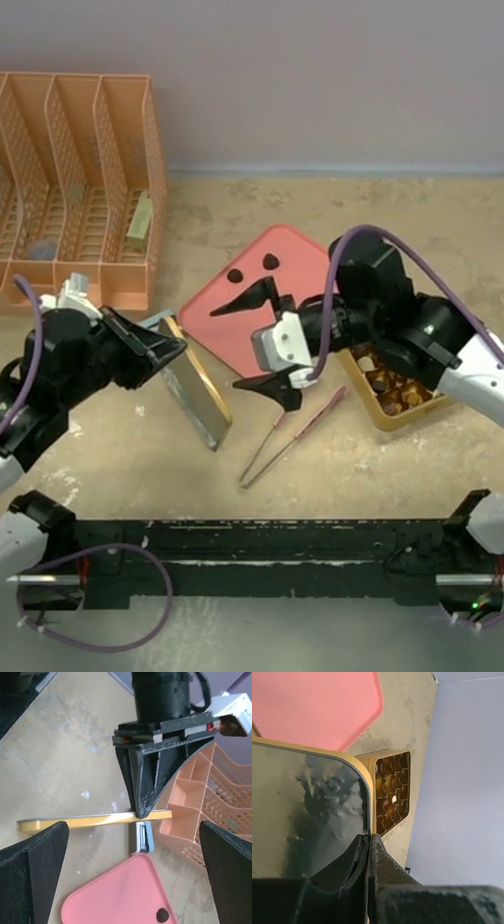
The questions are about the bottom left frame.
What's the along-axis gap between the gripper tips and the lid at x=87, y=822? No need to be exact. Something like 0.05 metres.
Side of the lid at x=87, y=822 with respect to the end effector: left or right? It's left for the lid at x=87, y=822.
